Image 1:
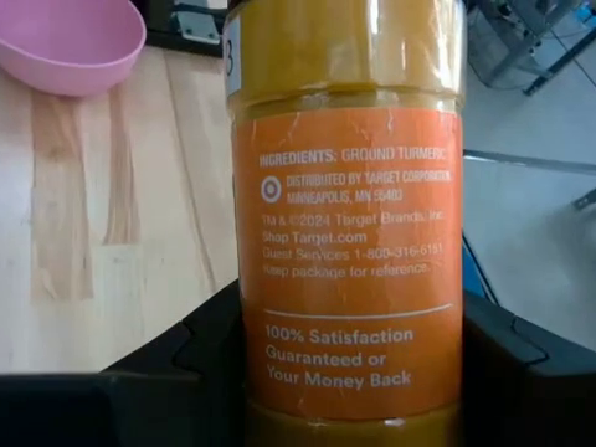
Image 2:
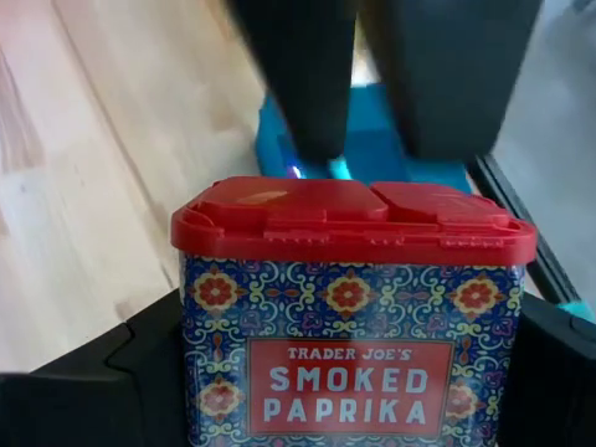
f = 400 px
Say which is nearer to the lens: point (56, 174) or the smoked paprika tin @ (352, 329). The smoked paprika tin @ (352, 329).
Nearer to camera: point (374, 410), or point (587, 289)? Point (374, 410).
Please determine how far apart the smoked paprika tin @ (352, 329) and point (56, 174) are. 33.4 centimetres.
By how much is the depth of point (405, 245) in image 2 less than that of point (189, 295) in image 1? 30.3 centimetres.
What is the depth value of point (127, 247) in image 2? 32.7 centimetres.
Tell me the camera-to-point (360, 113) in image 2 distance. 42.2 centimetres.
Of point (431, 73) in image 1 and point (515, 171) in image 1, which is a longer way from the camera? Point (515, 171) in image 1.
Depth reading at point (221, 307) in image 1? 8.2 centimetres.
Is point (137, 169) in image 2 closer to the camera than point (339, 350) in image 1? No.
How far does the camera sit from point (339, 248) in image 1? 6.3 centimetres.
